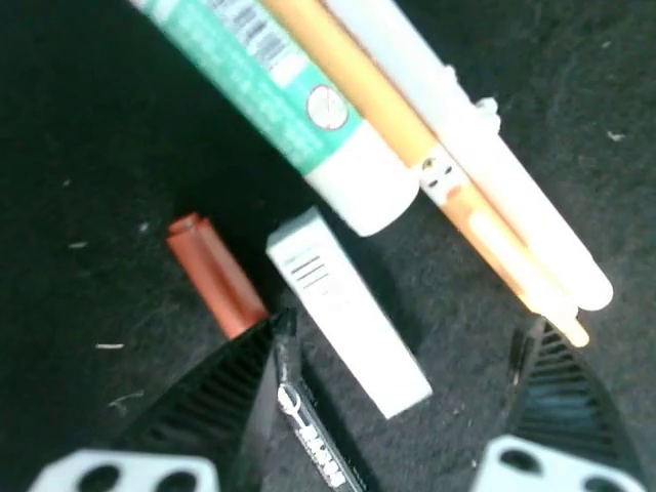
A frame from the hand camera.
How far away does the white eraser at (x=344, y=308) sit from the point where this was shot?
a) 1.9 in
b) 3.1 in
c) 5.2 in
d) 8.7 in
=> c) 5.2 in
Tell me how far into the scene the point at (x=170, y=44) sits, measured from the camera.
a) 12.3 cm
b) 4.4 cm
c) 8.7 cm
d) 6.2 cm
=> a) 12.3 cm
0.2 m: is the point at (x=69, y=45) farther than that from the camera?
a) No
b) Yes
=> a) No
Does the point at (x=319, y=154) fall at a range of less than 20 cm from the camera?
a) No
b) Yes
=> b) Yes
